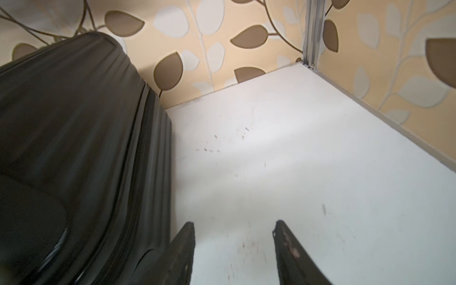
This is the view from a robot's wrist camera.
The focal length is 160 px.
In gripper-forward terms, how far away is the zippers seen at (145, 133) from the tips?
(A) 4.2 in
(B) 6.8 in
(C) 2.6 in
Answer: (B)
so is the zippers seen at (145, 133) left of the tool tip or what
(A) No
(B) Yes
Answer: (B)
